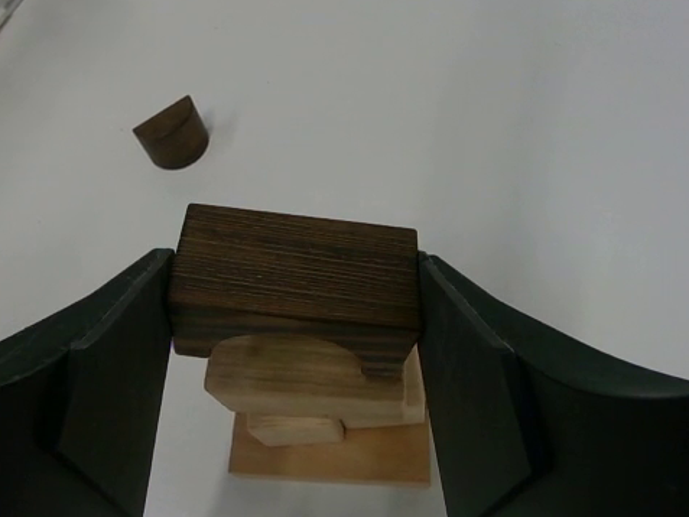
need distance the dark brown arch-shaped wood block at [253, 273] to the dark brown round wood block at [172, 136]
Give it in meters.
0.17 meters

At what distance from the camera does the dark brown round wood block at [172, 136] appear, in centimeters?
29 centimeters

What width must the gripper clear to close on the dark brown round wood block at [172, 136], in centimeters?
3 centimeters

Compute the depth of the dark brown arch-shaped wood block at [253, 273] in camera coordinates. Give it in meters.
0.13 meters

